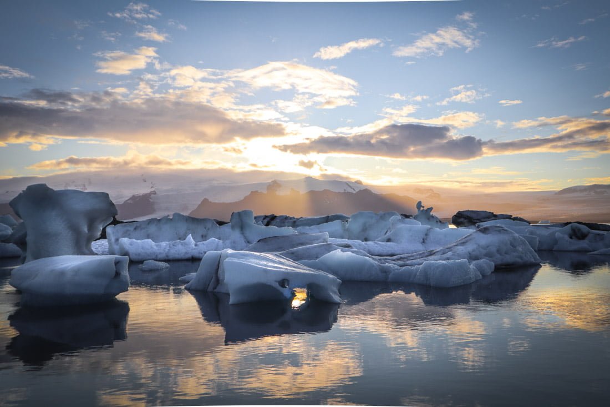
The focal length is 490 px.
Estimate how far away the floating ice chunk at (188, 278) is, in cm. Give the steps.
Endpoints: (179, 281), (196, 272)
Real span: about 37.5 cm
Span in the image = sqrt((196 - 179)^2 + (281 - 272)^2) = 19 px
Distance from the camera = focal length * real span / span in the image = 490 * 37.5 / 19 = 967.1 cm
